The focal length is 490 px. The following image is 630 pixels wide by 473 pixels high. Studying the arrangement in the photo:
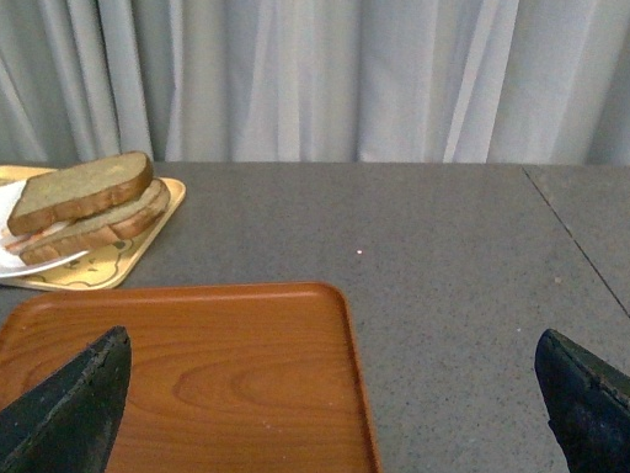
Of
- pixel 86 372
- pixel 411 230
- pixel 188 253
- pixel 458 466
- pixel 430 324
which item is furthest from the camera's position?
pixel 411 230

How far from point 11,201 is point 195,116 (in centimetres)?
26.0

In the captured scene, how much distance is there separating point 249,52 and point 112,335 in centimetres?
57.6

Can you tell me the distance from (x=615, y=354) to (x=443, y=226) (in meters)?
0.22

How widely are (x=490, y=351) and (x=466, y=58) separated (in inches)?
14.37

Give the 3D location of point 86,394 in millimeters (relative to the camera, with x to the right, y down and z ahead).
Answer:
(-38, 26, 79)

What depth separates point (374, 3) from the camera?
22.83 inches

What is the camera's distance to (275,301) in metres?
0.46

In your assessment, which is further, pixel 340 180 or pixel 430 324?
pixel 340 180

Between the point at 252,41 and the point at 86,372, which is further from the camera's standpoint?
the point at 252,41

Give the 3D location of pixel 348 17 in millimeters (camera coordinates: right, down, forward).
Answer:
(42, -274, 612)

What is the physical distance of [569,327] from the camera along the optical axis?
0.44m

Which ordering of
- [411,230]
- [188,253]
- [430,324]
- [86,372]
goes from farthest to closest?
[411,230], [188,253], [430,324], [86,372]

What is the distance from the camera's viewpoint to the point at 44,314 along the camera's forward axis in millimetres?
442

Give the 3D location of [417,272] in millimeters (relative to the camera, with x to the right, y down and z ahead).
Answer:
(104, 37, 502)

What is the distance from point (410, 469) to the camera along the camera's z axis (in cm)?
32.9

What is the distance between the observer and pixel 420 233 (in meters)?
0.56

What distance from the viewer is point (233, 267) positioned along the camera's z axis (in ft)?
1.66

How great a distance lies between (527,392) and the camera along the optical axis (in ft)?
1.26

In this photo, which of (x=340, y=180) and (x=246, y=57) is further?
(x=340, y=180)

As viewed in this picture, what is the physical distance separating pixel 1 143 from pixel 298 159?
0.45m

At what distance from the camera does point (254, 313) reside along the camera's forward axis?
17.61 inches

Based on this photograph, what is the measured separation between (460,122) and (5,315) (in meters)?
0.57
